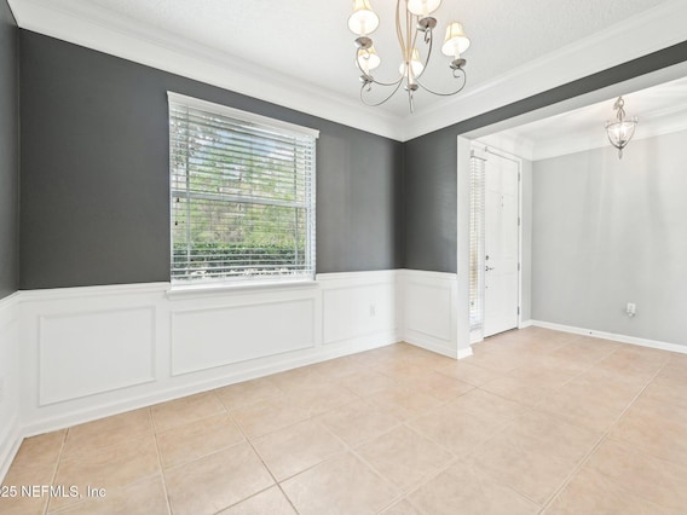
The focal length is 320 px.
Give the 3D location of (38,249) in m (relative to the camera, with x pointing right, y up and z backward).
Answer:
(-2.00, 0.05, -2.24)

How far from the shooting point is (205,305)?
2.81 meters

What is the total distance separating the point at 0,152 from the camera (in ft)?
6.30

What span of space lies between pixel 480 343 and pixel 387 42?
3453 mm

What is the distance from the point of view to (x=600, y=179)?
4204 mm

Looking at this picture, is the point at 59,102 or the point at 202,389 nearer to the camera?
the point at 59,102

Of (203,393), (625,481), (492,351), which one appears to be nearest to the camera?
(625,481)

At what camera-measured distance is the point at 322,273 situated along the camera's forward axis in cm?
350

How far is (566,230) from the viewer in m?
4.55

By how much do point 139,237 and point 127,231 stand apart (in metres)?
0.09

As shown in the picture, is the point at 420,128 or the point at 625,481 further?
the point at 420,128

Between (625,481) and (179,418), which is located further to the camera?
(179,418)

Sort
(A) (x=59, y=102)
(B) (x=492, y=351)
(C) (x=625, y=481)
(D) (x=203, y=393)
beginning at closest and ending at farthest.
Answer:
(C) (x=625, y=481) → (A) (x=59, y=102) → (D) (x=203, y=393) → (B) (x=492, y=351)

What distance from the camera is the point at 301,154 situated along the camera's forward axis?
3363 mm

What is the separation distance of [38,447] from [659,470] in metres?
3.60

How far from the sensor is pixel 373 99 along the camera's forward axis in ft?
11.6

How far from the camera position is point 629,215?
13.0 feet

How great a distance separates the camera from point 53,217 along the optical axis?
2.28m

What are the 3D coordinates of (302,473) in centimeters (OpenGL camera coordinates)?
(-21, -116, -176)

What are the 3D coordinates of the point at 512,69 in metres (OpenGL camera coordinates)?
(1.52, 1.69, -2.84)

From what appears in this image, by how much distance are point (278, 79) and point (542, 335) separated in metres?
4.52

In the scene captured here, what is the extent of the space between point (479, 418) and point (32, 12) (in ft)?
13.3

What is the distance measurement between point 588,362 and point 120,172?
15.3 ft
